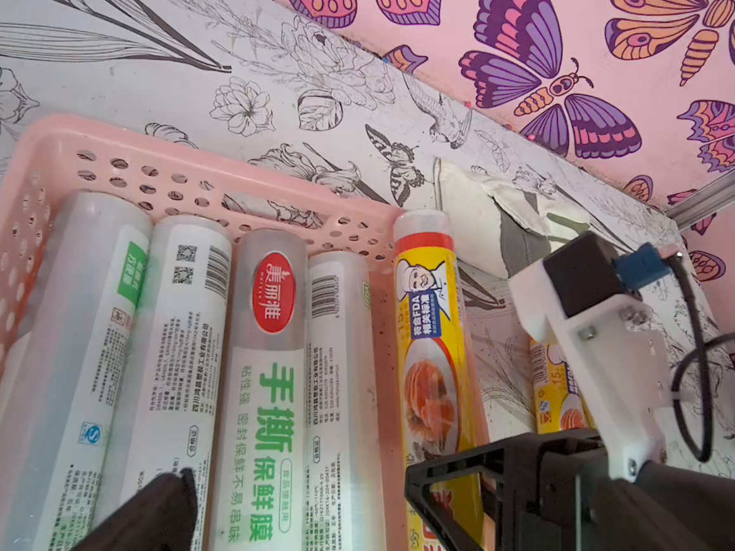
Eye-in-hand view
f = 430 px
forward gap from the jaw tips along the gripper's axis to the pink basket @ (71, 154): 0.156 metres.
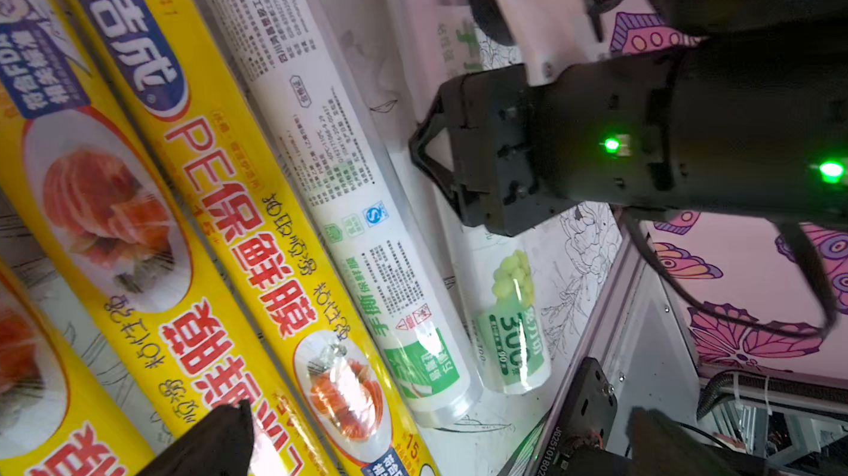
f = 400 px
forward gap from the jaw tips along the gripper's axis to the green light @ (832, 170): 0.024 metres.
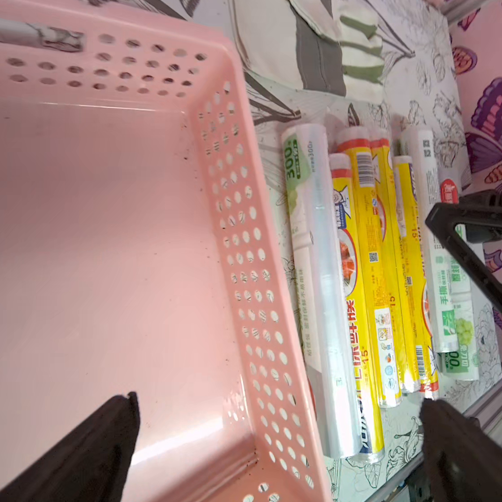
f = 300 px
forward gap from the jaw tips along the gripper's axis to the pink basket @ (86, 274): 0.117 metres.
